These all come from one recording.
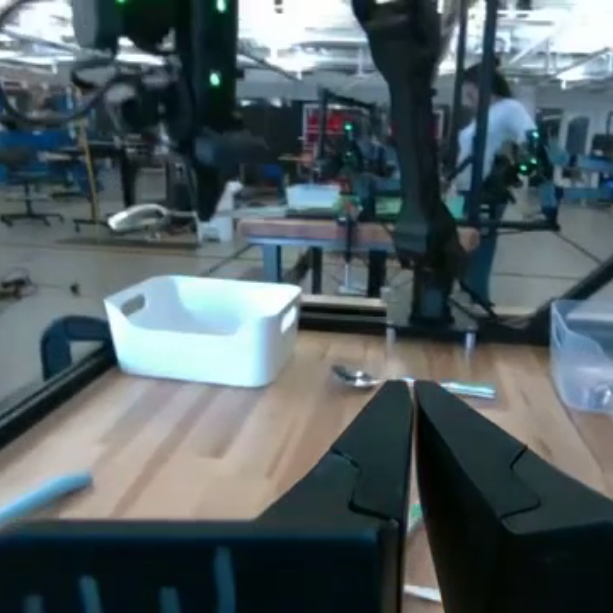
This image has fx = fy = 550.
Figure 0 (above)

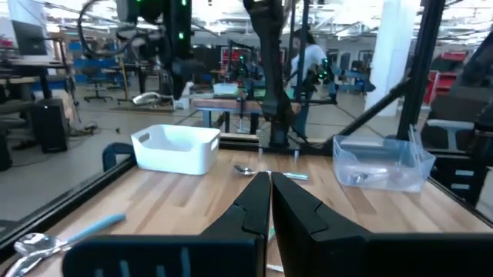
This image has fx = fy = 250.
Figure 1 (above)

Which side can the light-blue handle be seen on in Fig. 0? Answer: left
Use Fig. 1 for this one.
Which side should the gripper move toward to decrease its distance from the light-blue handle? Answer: left
